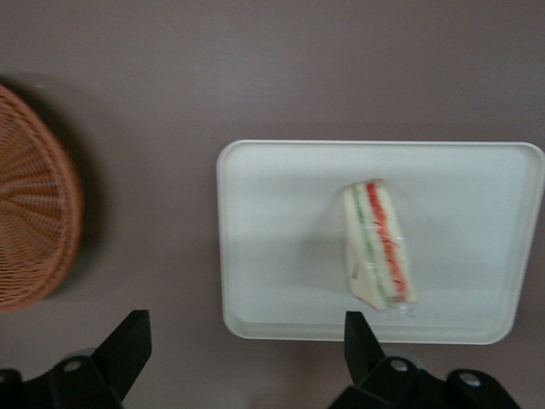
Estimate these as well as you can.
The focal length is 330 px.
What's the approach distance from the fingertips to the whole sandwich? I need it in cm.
Roughly 17.8 cm.
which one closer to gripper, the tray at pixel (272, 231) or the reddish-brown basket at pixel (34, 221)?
The tray.
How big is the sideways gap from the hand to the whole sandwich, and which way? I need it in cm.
Right by 12.2 cm.
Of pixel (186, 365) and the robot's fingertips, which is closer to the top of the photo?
The robot's fingertips.
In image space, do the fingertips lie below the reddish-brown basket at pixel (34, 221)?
Yes.
